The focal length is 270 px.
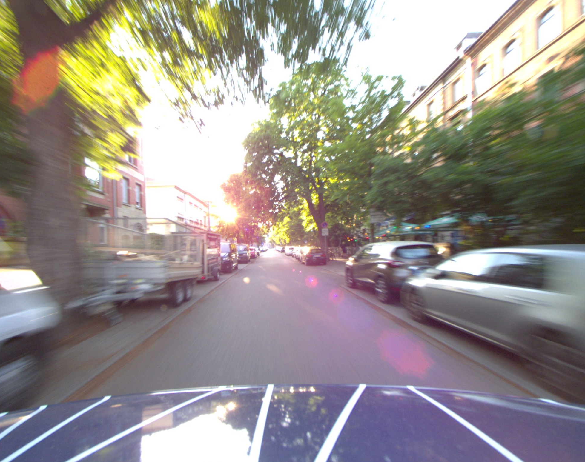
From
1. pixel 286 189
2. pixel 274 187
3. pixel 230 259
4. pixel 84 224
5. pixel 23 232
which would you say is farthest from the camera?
pixel 286 189

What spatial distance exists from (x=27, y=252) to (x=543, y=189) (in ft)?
35.8

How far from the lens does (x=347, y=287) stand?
966 centimetres

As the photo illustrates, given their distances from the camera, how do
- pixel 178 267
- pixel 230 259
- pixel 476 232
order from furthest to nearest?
pixel 230 259 > pixel 476 232 > pixel 178 267

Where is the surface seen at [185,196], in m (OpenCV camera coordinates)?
(-15.40, -4.78, 37.92)

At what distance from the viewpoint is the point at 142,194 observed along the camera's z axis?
24.5m

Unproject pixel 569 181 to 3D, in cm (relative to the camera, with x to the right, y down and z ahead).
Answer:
(618, -109, 677)

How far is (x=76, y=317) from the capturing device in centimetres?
410

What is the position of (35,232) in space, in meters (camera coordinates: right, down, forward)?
(-4.16, 0.03, 4.06)

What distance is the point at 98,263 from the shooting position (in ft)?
20.1

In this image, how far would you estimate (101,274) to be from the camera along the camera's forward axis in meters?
5.48

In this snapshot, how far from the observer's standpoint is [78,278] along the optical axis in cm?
469

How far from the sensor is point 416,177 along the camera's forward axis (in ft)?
37.0

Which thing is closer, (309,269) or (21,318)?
(21,318)

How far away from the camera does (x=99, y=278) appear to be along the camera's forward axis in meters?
5.50

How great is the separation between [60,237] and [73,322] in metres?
1.52

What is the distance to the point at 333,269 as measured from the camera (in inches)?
733

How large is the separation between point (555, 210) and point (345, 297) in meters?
5.85

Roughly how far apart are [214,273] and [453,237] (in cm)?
2044

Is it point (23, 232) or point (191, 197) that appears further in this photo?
point (191, 197)

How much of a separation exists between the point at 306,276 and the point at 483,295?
1153cm

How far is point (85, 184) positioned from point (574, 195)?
11.4 m

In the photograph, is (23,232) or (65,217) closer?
(23,232)
